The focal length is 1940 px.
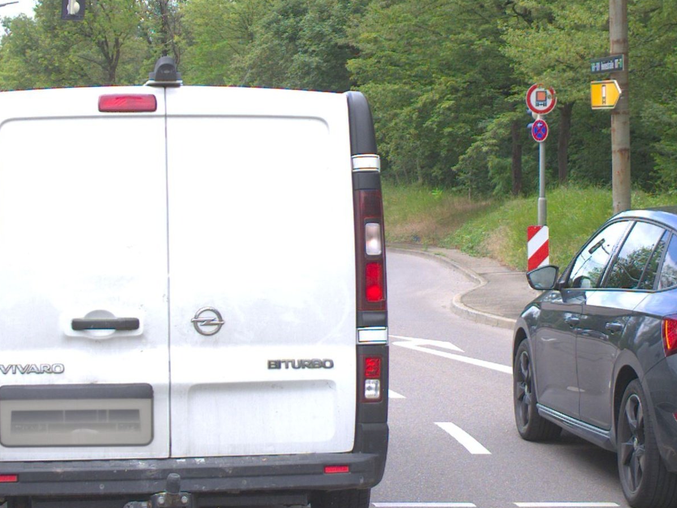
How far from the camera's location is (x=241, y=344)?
24.4ft

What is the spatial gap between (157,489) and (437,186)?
59197mm

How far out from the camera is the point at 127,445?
293 inches

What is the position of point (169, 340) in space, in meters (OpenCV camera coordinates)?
(-0.65, 0.33, 7.40)

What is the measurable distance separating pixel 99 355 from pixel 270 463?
30.4 inches

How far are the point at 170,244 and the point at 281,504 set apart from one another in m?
1.07

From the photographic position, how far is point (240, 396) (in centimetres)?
744

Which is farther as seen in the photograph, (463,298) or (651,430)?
(463,298)

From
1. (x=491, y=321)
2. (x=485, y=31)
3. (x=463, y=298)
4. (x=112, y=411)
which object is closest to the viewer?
(x=112, y=411)

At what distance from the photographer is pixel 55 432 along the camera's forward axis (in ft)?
24.2

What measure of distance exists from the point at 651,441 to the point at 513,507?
0.76 meters

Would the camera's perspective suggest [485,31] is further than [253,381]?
Yes

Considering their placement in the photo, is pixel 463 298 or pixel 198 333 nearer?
pixel 198 333

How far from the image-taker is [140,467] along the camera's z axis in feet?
24.3

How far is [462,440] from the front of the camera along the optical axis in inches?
474

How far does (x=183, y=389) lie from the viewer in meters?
7.43

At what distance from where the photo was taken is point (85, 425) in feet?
24.2

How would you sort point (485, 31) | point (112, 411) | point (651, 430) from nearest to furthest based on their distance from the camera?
point (112, 411)
point (651, 430)
point (485, 31)

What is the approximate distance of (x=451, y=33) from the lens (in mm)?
57242

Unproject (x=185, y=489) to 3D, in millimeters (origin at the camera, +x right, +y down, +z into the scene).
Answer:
(-583, 891, 7380)

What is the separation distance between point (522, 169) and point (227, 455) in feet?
192

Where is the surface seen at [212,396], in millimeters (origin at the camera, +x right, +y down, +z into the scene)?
(-482, 541, 7422)

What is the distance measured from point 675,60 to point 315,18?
161ft
